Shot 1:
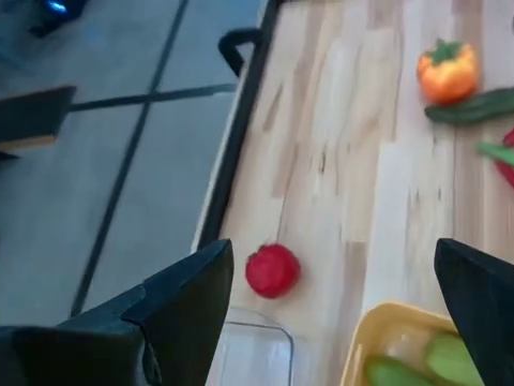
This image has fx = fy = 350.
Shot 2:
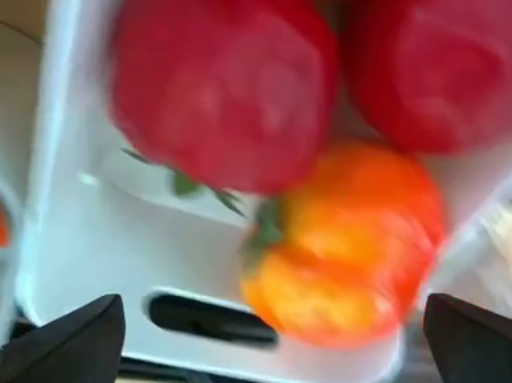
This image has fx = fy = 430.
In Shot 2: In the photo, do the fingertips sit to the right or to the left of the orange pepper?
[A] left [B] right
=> [A] left
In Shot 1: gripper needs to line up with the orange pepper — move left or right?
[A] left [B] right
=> [B] right
